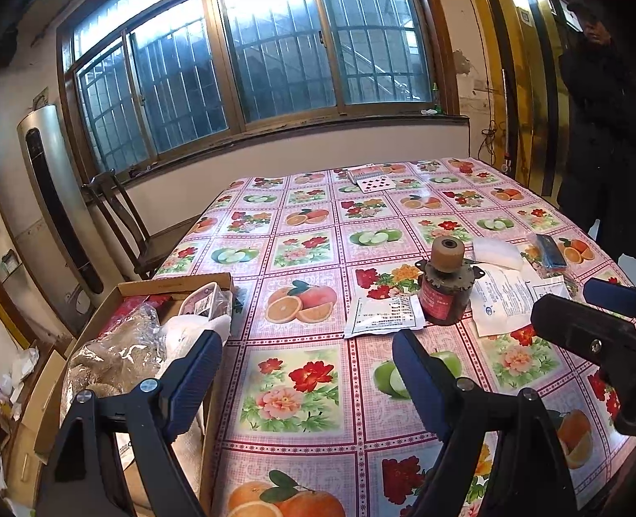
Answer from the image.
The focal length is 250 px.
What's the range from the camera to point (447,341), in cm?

24.3 cm

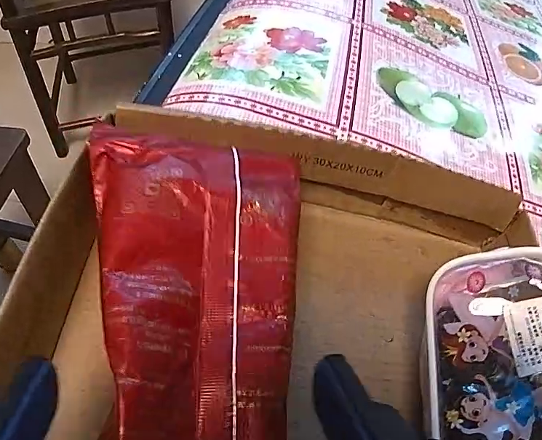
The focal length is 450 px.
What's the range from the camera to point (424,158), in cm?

25.1 cm

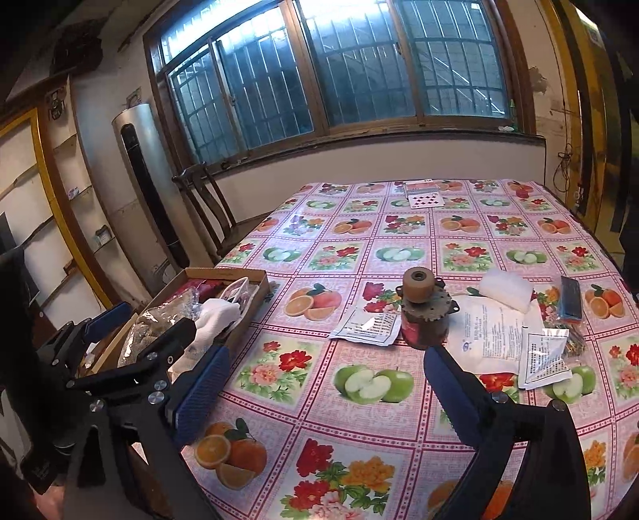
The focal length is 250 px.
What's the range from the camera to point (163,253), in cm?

194.8 cm

